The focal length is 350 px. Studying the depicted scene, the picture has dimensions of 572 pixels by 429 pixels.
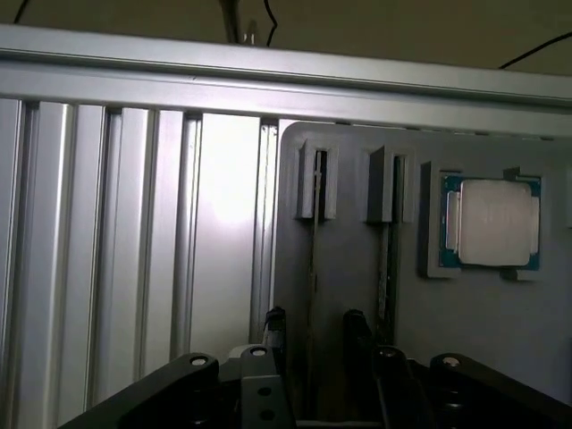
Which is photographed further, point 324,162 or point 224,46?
point 224,46

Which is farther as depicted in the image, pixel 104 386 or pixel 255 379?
pixel 104 386

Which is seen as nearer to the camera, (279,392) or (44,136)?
(279,392)

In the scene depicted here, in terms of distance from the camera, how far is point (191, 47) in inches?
7.12

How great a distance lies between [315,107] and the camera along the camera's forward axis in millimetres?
187

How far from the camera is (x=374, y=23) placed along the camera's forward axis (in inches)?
42.63

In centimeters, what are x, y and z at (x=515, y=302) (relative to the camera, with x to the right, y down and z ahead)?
(12.2, 4.5, 18.5)

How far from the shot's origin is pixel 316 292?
176 mm

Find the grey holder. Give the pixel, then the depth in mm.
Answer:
(500, 340), 184 mm

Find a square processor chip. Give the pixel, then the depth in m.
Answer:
(492, 224), 0.171 m

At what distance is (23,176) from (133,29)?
41.32 inches

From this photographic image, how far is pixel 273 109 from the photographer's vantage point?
0.185m

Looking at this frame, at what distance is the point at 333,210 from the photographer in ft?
0.512

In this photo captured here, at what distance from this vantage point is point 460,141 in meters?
0.186

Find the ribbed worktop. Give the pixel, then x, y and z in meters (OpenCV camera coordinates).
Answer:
(135, 269), at (-0.076, 0.026, 0.178)

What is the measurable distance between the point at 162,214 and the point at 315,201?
3.16 inches

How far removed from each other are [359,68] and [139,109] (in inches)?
4.65

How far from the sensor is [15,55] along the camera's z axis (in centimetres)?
17.5

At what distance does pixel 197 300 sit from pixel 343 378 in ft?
0.273

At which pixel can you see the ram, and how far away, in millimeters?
[313,259], 173 millimeters

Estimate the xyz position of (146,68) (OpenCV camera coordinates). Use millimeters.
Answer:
(-72, -78, 181)
